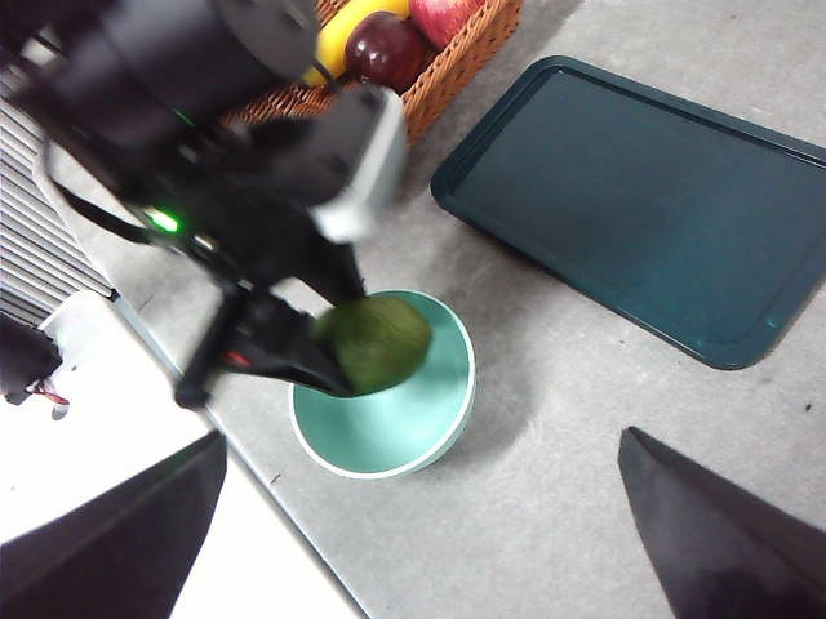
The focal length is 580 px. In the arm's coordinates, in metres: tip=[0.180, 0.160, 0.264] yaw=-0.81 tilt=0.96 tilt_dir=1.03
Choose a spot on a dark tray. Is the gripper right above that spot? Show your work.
Dark tray: at (669, 206)
Where the gripper would land: (576, 577)
Offset right in the picture ≈ 0.089 m
Offset up in the picture ≈ 0.222 m
Picture right, in the arm's axes = (cos(yaw), sin(yaw)) = (cos(-0.81), sin(-0.81)) = (0.689, -0.724)
Picture up, in the arm's axes = (-sin(yaw), cos(yaw)) = (0.724, 0.689)
Move = offset right × picture right + offset up × picture up = 0.089 × (0.689, -0.724) + 0.222 × (0.724, 0.689) = (0.222, 0.089) m
New position = tip + move = (0.180, 0.160) + (0.222, 0.089) = (0.402, 0.249) m
Length of the move = √(0.222² + 0.089²) = 0.239 m
Lined up (within 0.02 m)? 0.239 ≥ 0.02, so no
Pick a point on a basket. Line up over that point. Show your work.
Basket: at (494, 22)
Where the gripper would land: (576, 577)
Offset right in the picture ≈ -0.008 m
Offset up in the picture ≈ 0.394 m
Picture right, in the arm's axes = (cos(yaw), sin(yaw)) = (cos(-0.81), sin(-0.81)) = (0.689, -0.724)
Picture up, in the arm's axes = (-sin(yaw), cos(yaw)) = (0.724, 0.689)
Move = offset right × picture right + offset up × picture up = -0.008 × (0.689, -0.724) + 0.394 × (0.724, 0.689) = (0.280, 0.277) m
New position = tip + move = (0.180, 0.160) + (0.280, 0.277) = (0.460, 0.437) m
Length of the move = √(0.280² + 0.277²) = 0.394 m
Already lined up (within 0.02 m)? 0.394 ≥ 0.02, so no
